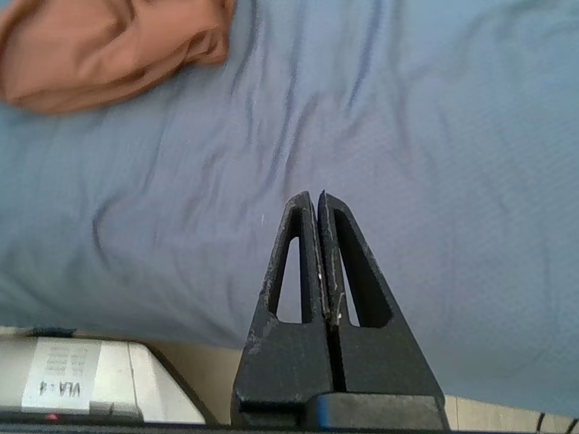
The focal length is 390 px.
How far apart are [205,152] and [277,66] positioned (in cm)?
12.0

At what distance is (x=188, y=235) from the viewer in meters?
0.312

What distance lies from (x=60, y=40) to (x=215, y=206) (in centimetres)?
21.8

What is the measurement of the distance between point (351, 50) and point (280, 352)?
0.372 metres

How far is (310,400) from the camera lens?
0.226 feet

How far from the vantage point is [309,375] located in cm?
7.4

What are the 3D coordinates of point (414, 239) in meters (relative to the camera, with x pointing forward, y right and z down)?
(0.305, 0.098, 0.017)

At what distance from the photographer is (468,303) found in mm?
297

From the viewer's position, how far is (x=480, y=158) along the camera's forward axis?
0.333 metres

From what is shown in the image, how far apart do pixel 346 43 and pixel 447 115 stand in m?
0.127

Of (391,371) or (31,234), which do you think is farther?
(31,234)

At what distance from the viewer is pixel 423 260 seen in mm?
299

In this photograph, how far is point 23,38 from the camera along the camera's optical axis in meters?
0.342

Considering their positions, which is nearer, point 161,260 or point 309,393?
point 309,393

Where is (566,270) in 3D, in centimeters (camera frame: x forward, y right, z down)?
(30.9, 22.0, 4.3)

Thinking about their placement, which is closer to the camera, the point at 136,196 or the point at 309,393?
the point at 309,393

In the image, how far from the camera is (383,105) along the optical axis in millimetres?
357

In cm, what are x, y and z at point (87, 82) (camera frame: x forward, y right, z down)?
(34.7, -18.5, -12.3)

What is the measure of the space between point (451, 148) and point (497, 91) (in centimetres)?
8.3

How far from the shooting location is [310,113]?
35.5cm
